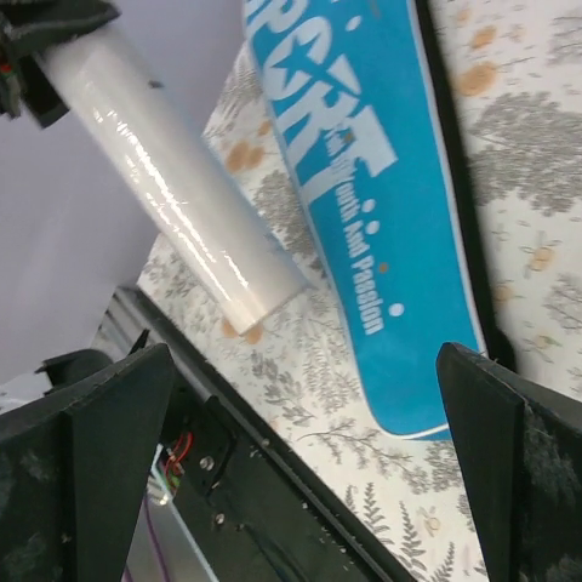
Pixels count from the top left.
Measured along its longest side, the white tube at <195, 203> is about 22.9 centimeters.
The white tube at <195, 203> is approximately 6.1 centimeters in width.
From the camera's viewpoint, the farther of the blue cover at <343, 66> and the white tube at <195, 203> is the blue cover.
